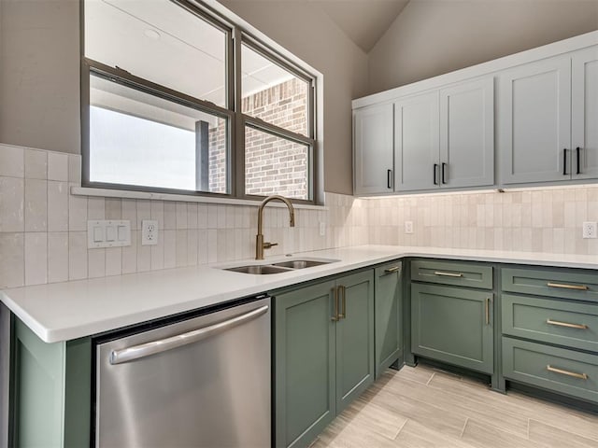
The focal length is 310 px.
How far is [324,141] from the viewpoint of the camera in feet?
8.99

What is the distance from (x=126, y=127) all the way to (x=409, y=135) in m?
2.17

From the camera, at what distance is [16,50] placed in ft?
3.81

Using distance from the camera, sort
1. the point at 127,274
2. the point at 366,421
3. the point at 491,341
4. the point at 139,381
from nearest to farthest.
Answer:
the point at 139,381 → the point at 127,274 → the point at 366,421 → the point at 491,341

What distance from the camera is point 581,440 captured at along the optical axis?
1.62 m

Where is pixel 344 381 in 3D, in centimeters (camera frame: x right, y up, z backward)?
(25, -86, -171)

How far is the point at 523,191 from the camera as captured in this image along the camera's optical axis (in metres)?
2.47

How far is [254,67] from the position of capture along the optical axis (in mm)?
2297

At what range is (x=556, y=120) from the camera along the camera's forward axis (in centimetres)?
208

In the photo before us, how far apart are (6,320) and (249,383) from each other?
893 mm

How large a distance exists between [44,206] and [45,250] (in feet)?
0.56

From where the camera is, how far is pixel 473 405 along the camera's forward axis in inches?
75.7

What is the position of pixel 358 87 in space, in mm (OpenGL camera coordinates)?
(604, 1394, -3186)

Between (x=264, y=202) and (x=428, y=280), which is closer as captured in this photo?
(x=264, y=202)

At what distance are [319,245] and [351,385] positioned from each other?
1.14 m

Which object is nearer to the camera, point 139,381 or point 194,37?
point 139,381

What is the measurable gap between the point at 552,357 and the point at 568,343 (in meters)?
0.13

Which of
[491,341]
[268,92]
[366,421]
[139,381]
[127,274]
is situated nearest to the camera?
[139,381]

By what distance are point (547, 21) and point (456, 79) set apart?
0.77m

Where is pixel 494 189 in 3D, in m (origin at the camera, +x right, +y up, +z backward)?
(1.46, 0.25, -2.34)

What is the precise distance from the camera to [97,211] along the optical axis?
1352mm

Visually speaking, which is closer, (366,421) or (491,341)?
(366,421)

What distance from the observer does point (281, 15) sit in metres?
2.29
